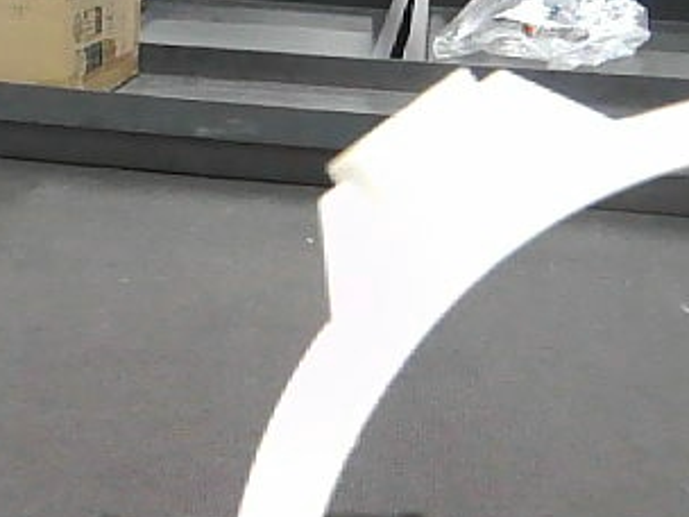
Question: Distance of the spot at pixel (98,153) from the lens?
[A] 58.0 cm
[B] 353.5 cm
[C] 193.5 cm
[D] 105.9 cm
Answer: [D]

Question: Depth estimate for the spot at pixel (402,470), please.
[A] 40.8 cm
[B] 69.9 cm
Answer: [B]

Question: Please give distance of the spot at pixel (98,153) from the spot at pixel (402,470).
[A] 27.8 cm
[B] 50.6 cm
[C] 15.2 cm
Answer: [B]

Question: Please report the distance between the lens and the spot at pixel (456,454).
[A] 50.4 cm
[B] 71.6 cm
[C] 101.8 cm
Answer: [B]

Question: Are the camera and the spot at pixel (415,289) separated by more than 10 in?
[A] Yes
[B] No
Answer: [B]

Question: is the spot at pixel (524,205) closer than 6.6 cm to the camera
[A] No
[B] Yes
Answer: [A]

